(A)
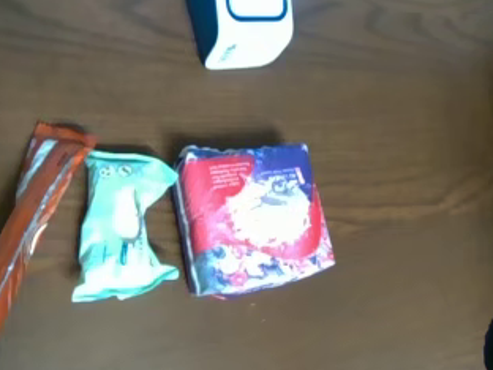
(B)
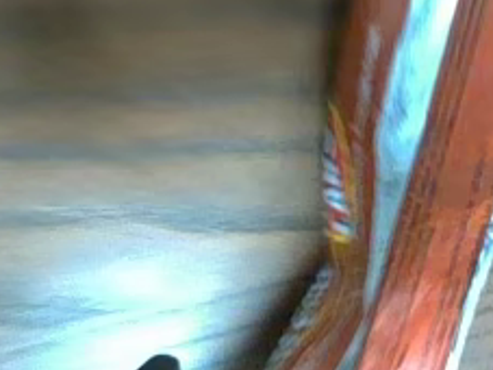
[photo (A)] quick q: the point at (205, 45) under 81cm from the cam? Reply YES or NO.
YES.

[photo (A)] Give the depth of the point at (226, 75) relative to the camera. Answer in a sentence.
I'd estimate 53.5cm.

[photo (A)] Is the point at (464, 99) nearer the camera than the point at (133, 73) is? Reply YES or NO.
NO.

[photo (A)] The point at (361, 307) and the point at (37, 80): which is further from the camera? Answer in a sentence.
The point at (361, 307) lies farther out.

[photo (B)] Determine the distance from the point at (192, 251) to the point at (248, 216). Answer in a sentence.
It's about 1.5cm.

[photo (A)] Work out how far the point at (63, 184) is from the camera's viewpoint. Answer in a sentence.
It's roughly 40.7cm from the lens.

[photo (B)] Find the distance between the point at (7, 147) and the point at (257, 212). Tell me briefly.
roughly 5.4cm

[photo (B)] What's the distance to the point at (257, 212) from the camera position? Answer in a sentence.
It's about 16.2cm away.

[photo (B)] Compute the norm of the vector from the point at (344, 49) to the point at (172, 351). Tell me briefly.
Somewhere around 7.8cm.

